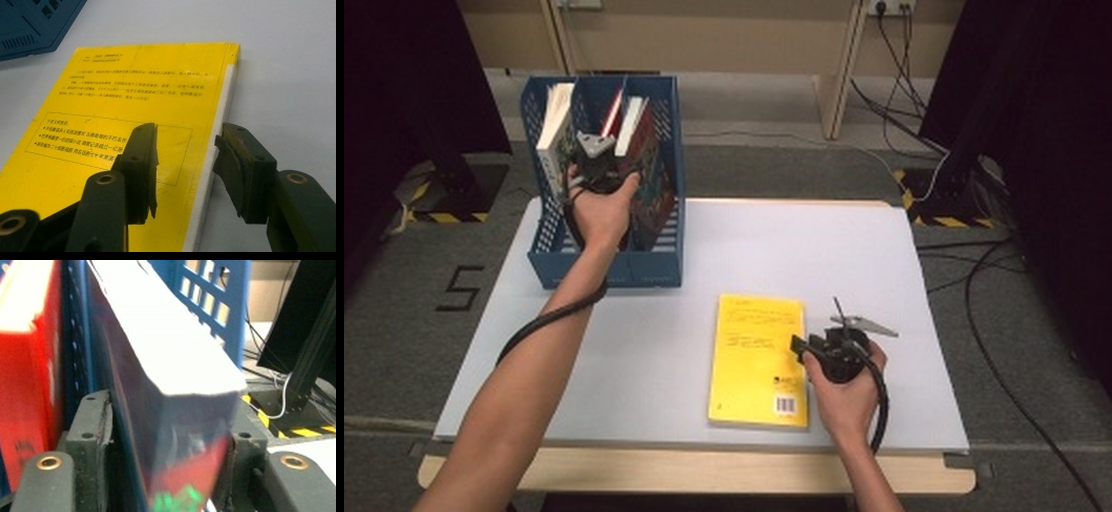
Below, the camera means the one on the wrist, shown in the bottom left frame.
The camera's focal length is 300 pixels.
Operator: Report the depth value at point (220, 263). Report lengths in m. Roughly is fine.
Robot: 0.2 m
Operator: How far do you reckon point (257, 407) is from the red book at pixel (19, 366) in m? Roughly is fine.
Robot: 1.6 m
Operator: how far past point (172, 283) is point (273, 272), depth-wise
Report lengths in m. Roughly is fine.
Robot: 1.3 m
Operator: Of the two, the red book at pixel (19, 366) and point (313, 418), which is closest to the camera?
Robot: the red book at pixel (19, 366)
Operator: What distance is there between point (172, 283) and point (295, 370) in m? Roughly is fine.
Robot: 1.4 m
